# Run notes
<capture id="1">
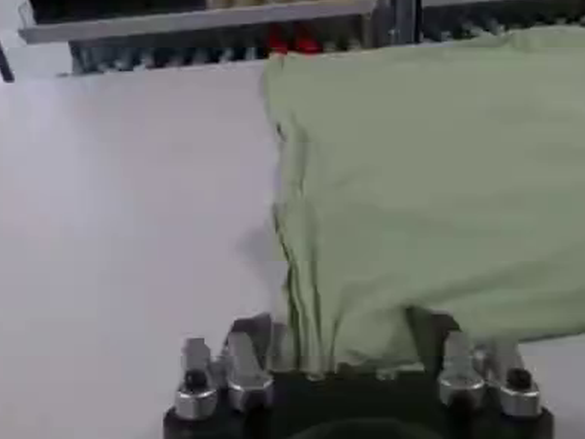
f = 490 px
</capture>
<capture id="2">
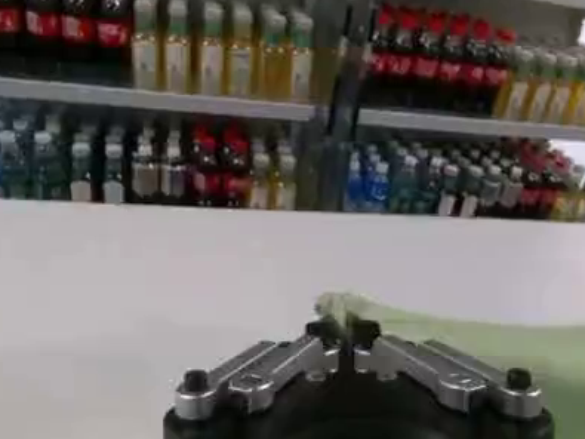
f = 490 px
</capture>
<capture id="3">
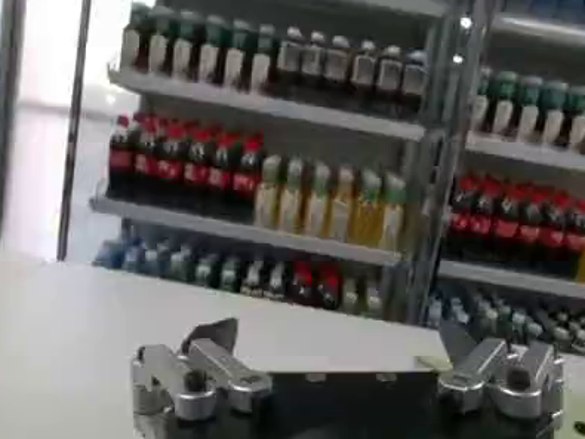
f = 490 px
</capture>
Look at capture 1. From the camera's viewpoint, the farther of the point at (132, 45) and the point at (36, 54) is the point at (36, 54).
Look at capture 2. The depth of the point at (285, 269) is 45cm.
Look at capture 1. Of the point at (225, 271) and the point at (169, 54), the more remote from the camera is the point at (169, 54).
